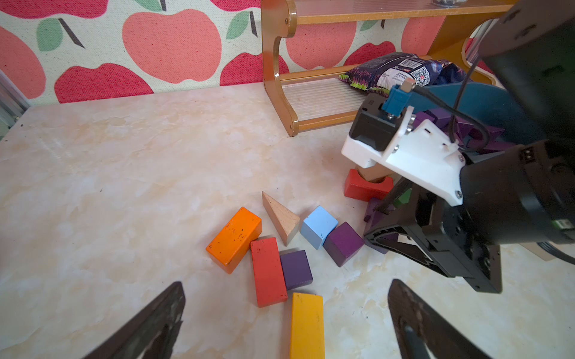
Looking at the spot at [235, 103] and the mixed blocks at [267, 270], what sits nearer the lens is the mixed blocks at [267, 270].
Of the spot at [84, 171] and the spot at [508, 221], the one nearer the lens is the spot at [508, 221].
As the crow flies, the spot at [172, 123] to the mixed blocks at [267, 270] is 31.4 cm.
